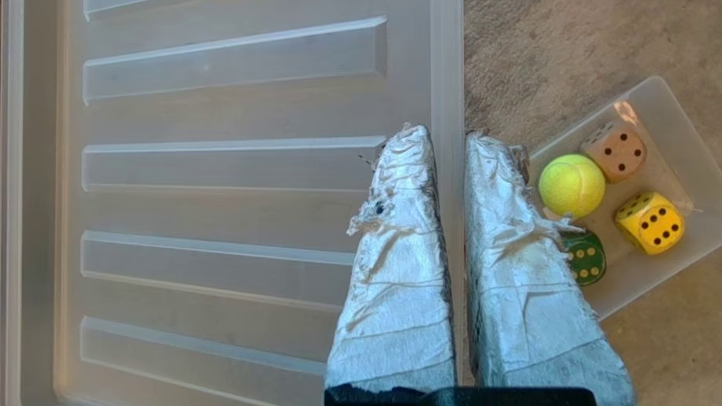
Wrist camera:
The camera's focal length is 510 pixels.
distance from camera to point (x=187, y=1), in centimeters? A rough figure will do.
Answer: 17
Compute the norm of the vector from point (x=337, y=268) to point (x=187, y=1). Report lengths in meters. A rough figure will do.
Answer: 0.10
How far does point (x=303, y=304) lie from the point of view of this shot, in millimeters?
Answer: 162
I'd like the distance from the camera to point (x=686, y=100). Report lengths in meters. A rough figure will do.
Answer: 0.51
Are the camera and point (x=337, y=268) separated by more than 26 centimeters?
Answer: No.
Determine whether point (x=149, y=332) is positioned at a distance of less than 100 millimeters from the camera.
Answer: No.
